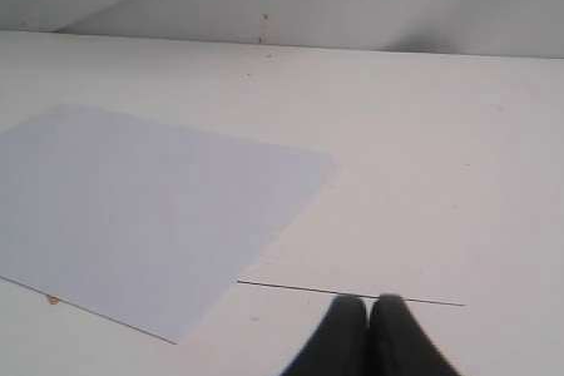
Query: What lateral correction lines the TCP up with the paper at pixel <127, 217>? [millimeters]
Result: Left by 163 mm
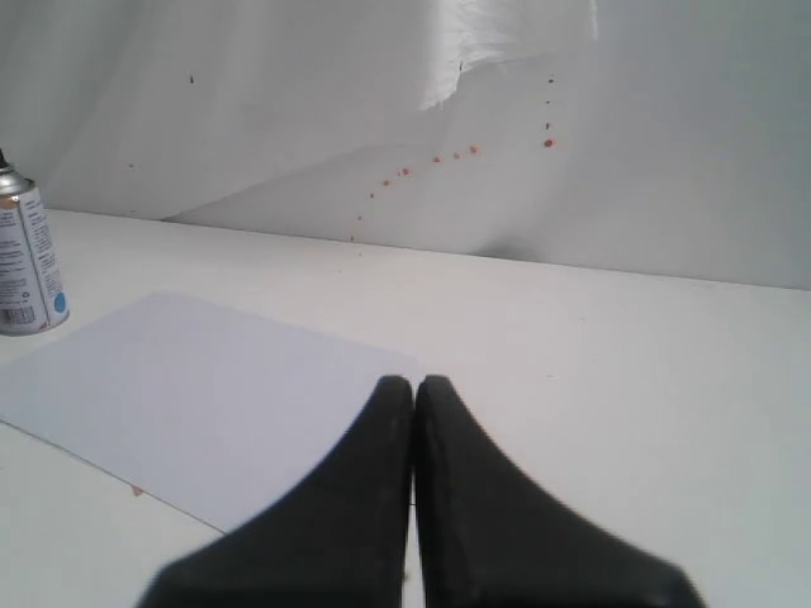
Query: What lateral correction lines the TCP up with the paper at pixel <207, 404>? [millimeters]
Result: Left by 144 mm
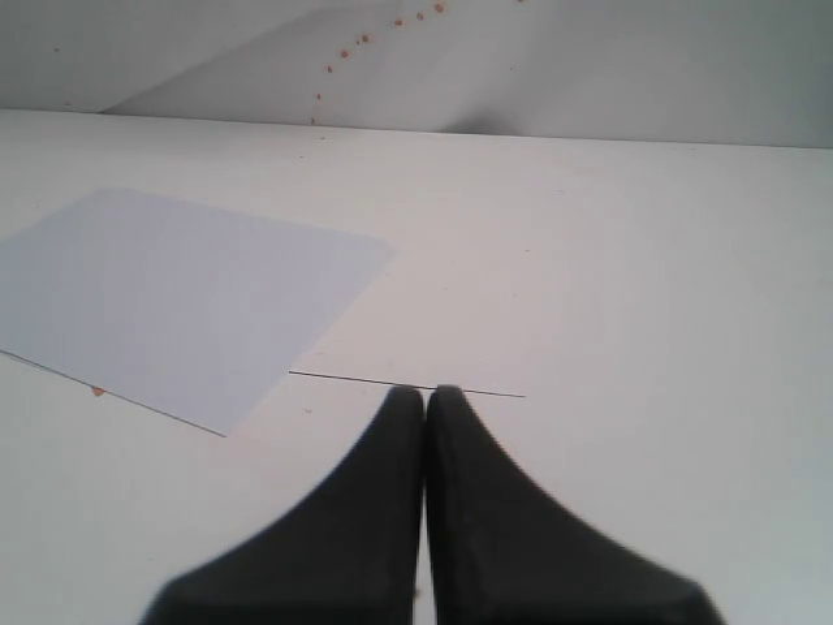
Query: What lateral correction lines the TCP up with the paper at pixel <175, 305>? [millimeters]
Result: Left by 163 mm
